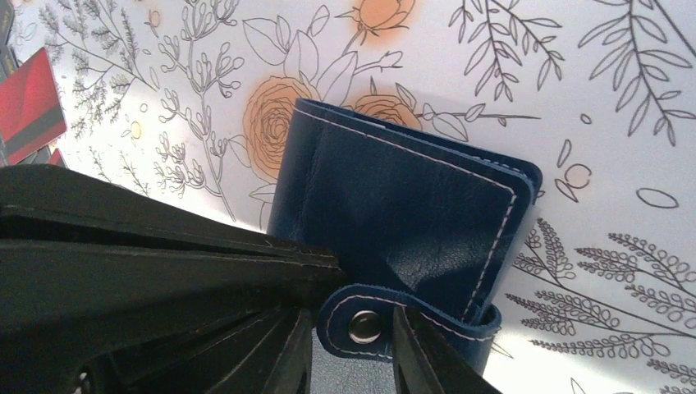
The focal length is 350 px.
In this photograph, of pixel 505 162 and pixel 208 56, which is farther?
pixel 208 56

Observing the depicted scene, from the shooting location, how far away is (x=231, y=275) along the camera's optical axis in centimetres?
7.7

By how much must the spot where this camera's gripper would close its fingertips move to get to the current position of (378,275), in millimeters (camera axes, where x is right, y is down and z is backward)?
(6, -13, -4)

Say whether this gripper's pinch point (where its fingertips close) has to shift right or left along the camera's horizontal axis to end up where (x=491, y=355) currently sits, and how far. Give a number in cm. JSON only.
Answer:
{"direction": "right", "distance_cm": 4.1}

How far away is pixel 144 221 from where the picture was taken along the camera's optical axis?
7.9 cm

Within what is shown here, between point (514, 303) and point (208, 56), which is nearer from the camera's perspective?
point (514, 303)

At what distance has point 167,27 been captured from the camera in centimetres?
15.7

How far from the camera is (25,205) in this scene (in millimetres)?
68

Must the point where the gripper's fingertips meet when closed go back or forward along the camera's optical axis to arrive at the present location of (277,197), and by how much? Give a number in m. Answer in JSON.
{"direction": "forward", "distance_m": 0.027}

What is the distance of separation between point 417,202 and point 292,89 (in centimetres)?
6.7

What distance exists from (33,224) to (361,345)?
0.075 meters

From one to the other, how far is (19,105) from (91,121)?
0.090m

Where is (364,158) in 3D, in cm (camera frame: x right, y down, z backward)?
(0.4, -1.2, -9.8)

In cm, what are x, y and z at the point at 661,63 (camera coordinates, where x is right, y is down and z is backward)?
(6.9, -3.0, -7.7)

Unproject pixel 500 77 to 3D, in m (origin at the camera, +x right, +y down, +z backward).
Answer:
(0.040, -0.033, -0.094)

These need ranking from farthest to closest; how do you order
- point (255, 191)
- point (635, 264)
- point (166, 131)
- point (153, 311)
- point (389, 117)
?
1. point (166, 131)
2. point (255, 191)
3. point (389, 117)
4. point (635, 264)
5. point (153, 311)

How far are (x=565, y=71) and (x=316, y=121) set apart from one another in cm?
6.7

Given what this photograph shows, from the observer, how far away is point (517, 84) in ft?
0.301

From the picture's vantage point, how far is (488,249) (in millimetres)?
82

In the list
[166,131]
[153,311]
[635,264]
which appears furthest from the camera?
[166,131]

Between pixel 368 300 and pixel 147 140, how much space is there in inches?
5.88

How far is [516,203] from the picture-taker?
0.077 m

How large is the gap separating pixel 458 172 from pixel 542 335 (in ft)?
0.176

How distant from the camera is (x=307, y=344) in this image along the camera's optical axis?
90mm

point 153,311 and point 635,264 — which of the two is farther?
point 635,264

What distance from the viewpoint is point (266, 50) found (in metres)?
0.131

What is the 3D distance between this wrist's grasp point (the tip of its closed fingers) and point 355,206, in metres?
0.033
